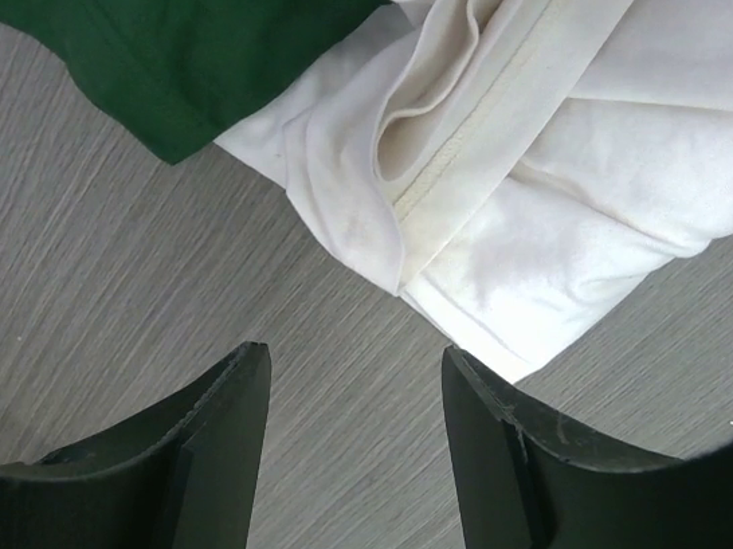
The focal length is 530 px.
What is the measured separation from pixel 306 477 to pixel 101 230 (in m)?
0.174

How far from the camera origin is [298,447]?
0.292m

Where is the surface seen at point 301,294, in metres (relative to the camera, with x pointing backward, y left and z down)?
(-0.264, 0.033, 0.010)

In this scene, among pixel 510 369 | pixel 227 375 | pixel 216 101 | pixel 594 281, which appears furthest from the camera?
pixel 510 369

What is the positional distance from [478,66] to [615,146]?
54 millimetres

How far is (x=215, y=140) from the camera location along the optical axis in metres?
0.240

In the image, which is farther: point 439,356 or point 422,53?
point 439,356

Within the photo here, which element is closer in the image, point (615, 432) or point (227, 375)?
point (227, 375)

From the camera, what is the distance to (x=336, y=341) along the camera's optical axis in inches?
10.59

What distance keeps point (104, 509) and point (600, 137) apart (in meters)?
0.182

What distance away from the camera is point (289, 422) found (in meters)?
0.288

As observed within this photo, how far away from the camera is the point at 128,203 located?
0.862 feet

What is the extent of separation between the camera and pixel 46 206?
0.886 feet

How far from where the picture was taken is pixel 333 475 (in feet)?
0.967

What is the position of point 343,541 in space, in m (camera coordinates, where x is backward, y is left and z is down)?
(-0.308, 0.014, 0.159)

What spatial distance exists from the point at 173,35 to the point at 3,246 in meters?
0.159

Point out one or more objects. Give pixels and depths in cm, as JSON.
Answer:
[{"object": "grained table", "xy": [97, 298], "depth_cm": 28.2}]

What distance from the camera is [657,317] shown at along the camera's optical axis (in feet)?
0.791
